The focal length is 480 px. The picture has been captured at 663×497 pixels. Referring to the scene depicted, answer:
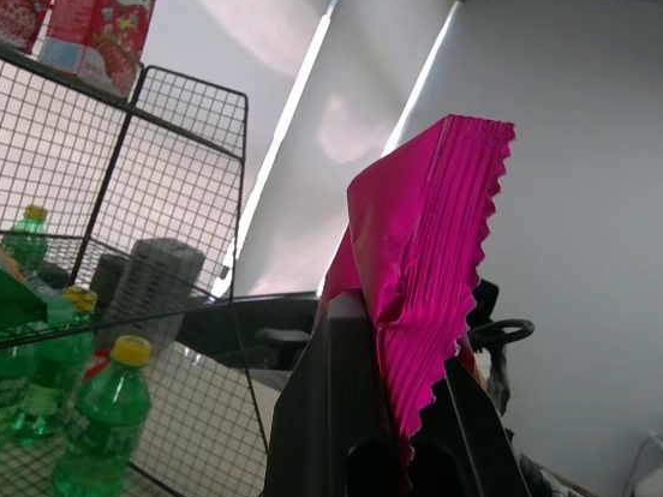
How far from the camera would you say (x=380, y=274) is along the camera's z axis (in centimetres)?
7.6

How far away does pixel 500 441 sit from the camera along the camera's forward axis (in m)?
0.063

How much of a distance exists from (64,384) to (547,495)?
1.434 ft

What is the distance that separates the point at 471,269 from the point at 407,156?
0.024m

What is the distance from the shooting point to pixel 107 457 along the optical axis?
371 mm

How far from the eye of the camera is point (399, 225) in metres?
0.076

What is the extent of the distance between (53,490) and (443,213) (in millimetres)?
454

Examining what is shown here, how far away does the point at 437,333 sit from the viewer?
64 mm

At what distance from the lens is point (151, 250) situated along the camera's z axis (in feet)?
2.188

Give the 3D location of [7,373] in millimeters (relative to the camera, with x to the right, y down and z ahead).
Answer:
(-264, 102, 367)

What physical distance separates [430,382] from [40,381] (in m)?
0.460

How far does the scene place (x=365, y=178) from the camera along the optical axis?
0.324 ft

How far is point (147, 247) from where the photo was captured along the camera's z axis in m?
0.653

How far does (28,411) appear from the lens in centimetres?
41.9

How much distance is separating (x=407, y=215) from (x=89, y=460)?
0.402m

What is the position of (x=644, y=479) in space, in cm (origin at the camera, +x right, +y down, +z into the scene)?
(23.4, 17.4, 34.5)

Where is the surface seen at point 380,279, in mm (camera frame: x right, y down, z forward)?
(8, 5, 75)
